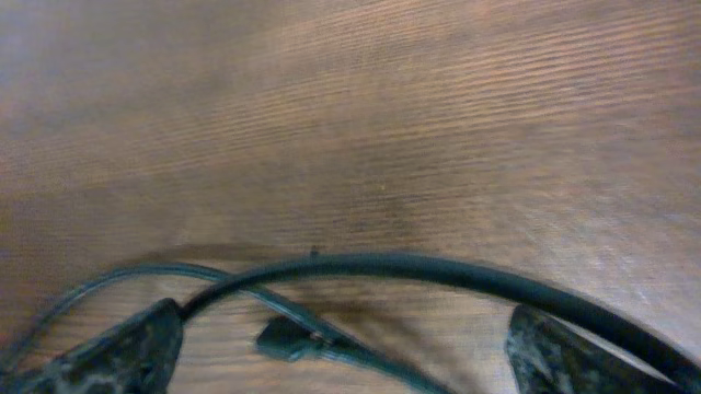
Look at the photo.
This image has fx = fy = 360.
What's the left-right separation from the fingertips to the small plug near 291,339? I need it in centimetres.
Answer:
Approximately 2 cm left.
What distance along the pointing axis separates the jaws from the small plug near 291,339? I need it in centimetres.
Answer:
Around 4 cm forward.
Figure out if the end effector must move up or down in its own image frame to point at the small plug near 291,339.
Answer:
Shift down.
